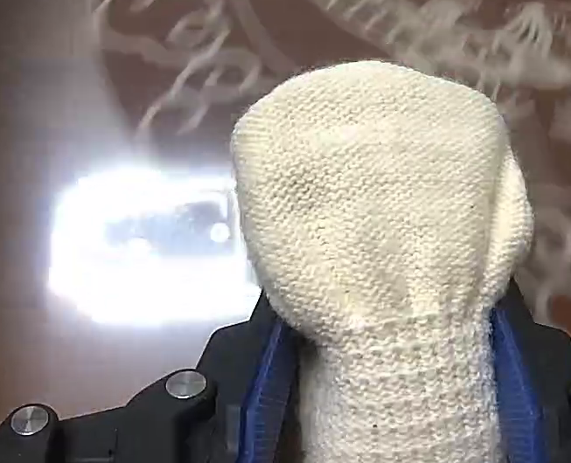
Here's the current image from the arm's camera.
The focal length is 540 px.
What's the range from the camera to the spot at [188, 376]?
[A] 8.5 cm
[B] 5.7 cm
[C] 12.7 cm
[A]
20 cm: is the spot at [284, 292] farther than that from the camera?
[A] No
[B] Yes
[A]
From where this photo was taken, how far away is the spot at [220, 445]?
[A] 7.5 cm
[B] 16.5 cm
[A]
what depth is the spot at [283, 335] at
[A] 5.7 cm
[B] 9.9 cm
[B]
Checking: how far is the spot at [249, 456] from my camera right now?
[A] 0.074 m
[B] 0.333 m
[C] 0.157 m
[A]
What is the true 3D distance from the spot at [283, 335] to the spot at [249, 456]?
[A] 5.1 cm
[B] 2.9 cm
[B]
